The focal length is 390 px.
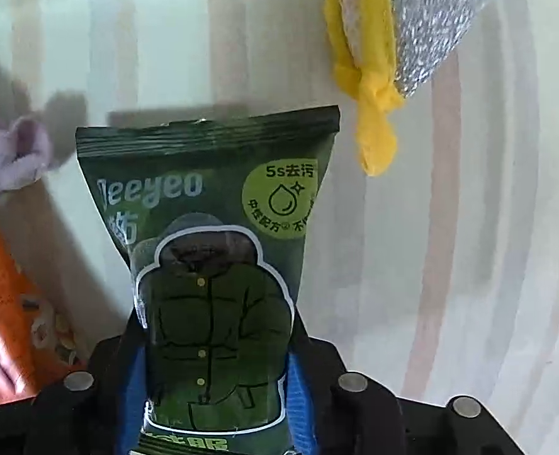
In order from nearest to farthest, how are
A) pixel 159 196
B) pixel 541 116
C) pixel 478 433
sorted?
pixel 478 433, pixel 159 196, pixel 541 116

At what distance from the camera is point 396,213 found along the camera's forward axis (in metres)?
0.166

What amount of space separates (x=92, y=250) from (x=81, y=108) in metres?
0.064

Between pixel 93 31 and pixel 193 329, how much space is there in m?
0.132

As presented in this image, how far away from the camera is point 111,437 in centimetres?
6.2

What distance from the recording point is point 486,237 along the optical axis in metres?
0.174

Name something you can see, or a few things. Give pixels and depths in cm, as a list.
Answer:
- dark green pouch [218, 259]: 9.6 cm

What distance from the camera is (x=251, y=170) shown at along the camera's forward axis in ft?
0.314

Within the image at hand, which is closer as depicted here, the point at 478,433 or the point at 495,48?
the point at 478,433

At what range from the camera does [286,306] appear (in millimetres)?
100

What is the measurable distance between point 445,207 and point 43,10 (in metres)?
0.206

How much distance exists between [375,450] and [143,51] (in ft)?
0.519

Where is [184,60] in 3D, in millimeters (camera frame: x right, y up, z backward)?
(-37, 69, -146)

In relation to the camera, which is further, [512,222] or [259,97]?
[512,222]

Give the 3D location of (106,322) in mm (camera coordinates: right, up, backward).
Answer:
(-81, -46, -168)

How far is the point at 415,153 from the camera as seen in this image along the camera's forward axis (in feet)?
0.528

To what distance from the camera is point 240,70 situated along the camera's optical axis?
0.148m

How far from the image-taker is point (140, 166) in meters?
0.096
